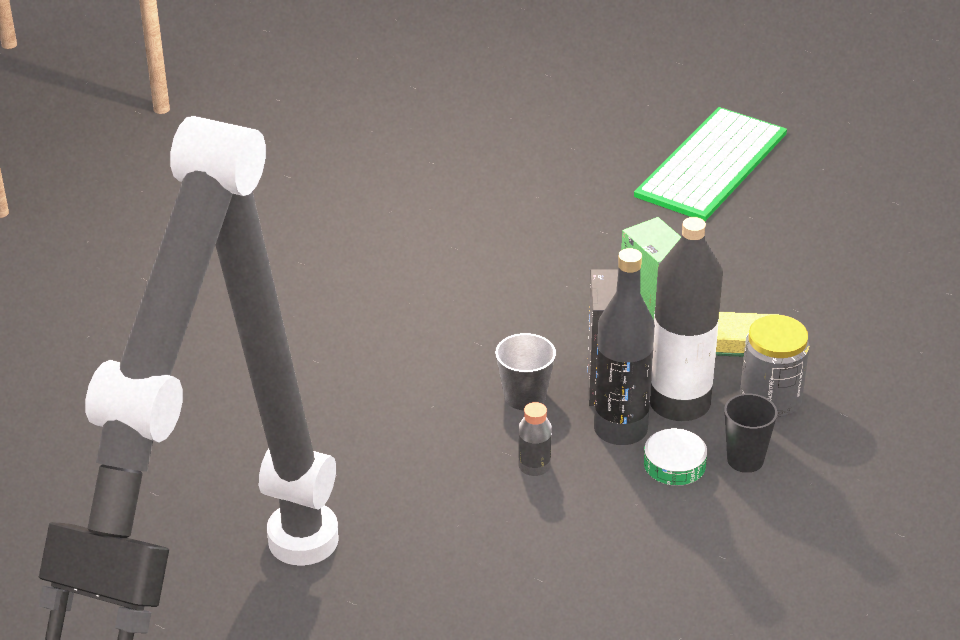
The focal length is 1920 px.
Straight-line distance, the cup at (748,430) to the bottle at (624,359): 0.6 ft.
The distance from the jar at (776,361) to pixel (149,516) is 2.9 ft.
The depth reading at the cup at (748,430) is 8.4 ft.
